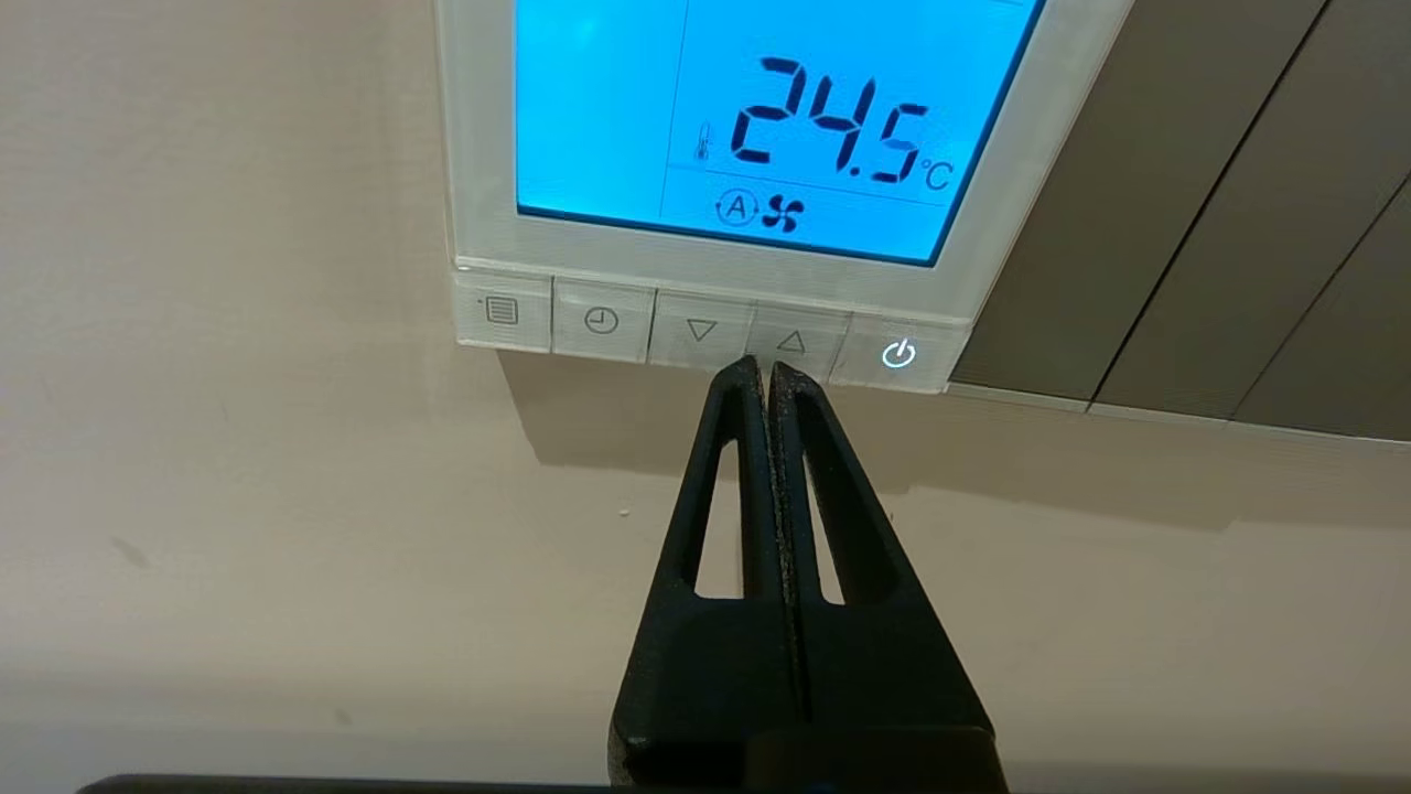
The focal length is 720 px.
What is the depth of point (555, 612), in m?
0.199
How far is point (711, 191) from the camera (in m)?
0.105
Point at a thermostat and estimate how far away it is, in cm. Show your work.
Pixel: (746, 169)
Edge pixels: (451, 196), (1034, 196)
Apparent size = 1034 - 451 = 583 px
Physical size ≈ 8.6 cm
Distance from the camera = focal length · physical size / apparent size = 720 · 8.6 / 583 = 10.6 cm
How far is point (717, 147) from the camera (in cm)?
10.1
